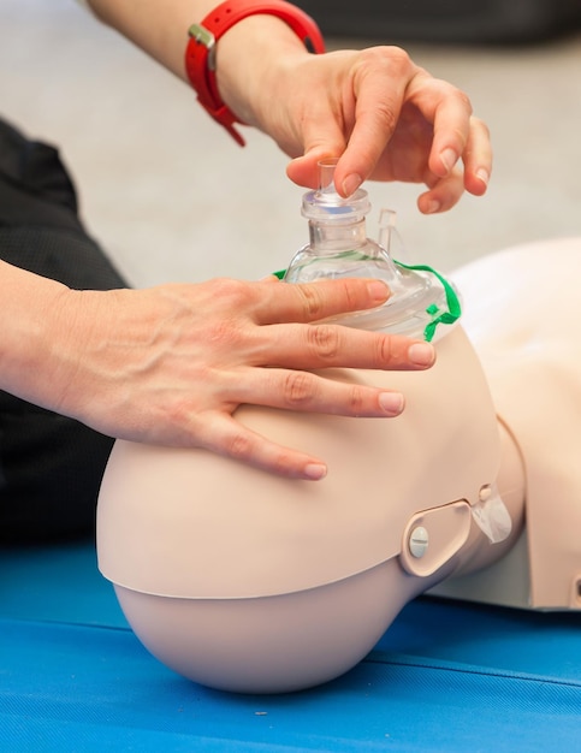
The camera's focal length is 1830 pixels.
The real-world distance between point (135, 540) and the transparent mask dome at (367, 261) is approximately seventeen centimetres.
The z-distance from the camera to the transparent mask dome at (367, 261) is eighty-two centimetres.
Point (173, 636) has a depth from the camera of seventy-eight centimetres.
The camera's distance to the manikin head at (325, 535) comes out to seventy-five centimetres.
